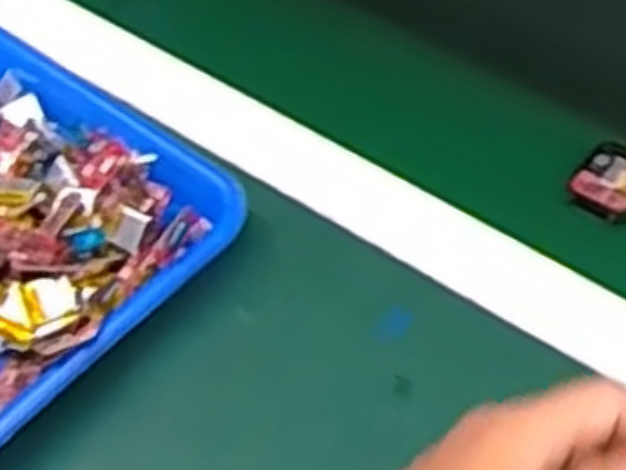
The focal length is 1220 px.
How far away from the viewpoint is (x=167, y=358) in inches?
22.21

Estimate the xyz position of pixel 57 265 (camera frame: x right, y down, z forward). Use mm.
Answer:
(-116, 13, 568)

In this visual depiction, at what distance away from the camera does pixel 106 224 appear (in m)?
0.59

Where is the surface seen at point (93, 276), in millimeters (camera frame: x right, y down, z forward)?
(-101, 18, 576)

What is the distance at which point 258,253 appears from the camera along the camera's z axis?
22.93 inches

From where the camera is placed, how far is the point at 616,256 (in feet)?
1.92

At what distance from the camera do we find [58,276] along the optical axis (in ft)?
1.86

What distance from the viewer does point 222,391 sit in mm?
577

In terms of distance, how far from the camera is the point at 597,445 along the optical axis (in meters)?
0.43

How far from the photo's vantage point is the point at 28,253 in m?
0.57

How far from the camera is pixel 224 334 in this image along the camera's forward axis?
575 mm
